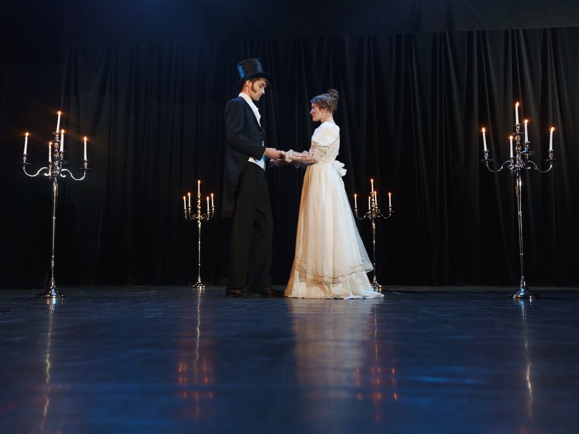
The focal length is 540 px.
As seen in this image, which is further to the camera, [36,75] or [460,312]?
[36,75]

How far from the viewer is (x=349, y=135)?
21.5 ft

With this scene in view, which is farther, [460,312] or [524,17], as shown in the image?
[524,17]

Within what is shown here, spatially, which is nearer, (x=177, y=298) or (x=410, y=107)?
(x=177, y=298)

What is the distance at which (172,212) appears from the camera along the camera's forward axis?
6706 millimetres

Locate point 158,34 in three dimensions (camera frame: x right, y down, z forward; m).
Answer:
(-1.68, -2.32, 6.84)

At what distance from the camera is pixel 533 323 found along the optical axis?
6.25 feet

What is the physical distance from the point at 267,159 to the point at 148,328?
5311 millimetres

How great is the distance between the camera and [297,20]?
21.7ft

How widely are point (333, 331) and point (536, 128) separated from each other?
5660mm

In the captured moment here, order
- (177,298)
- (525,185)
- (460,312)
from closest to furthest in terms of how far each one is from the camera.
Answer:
(460,312), (177,298), (525,185)

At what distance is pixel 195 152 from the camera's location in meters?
6.78

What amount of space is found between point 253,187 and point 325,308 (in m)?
1.44

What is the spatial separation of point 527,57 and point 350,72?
6.92ft

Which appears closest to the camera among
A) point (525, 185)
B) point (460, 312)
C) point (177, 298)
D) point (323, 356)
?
point (323, 356)

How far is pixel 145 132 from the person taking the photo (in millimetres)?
6853

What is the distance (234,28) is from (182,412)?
6.58 meters

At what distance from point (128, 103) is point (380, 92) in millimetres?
3214

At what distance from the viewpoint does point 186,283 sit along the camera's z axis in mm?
6560

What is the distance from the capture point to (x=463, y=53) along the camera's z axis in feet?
21.4

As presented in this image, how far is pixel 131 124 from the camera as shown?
6.87 meters

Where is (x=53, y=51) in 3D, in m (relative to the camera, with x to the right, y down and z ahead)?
(-2.92, -2.05, 6.63)

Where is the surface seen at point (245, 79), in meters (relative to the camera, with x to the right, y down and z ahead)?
(-0.33, -1.02, 3.99)
